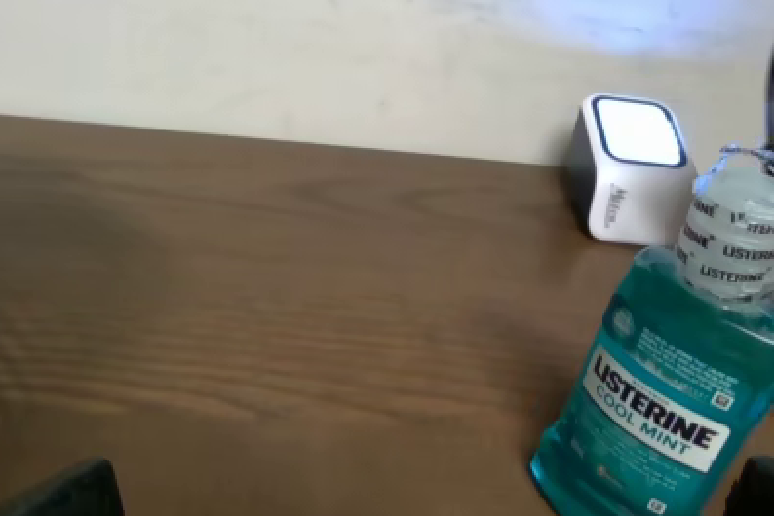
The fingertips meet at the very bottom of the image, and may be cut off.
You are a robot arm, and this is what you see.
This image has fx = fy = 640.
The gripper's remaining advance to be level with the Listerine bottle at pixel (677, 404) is 4.4 in.
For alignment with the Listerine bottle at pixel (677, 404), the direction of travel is right.
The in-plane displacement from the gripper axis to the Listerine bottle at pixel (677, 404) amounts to 3.7 in to the right and 2.8 in down.
